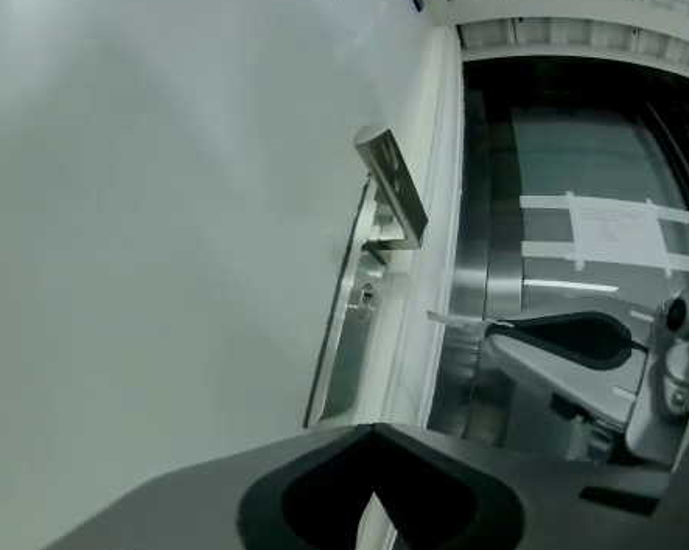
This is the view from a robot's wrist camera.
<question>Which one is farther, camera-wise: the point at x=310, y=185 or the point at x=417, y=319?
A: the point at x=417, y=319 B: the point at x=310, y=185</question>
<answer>A: the point at x=417, y=319</answer>
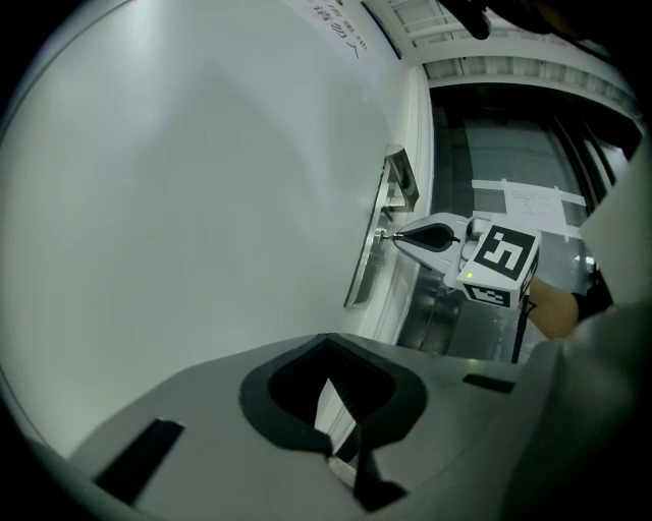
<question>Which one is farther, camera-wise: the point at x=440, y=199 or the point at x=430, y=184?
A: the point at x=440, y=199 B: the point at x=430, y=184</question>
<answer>A: the point at x=440, y=199</answer>
